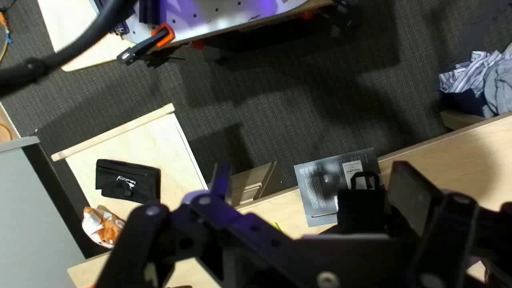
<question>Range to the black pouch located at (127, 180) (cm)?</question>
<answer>73.5</answer>
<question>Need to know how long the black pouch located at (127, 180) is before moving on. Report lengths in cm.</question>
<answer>16.9</answer>
